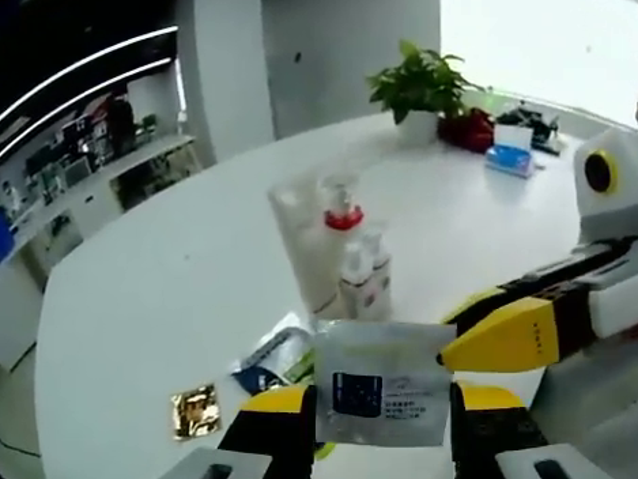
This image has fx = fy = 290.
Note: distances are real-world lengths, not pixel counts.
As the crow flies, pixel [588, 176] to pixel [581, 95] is 220.0cm.
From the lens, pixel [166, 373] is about 31.8cm away.
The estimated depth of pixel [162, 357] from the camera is 34.1cm.
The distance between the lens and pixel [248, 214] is 64.9cm.
